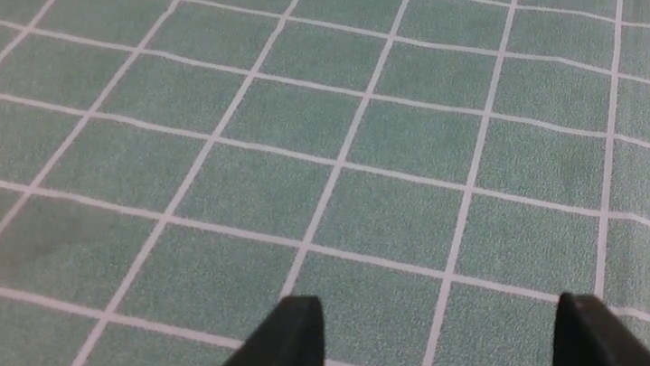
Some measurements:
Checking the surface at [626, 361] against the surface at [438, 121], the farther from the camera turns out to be the surface at [438, 121].
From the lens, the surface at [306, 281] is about 26.5 cm away.
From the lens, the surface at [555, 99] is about 32.5 cm away.
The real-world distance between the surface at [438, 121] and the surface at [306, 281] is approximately 9.0 cm.
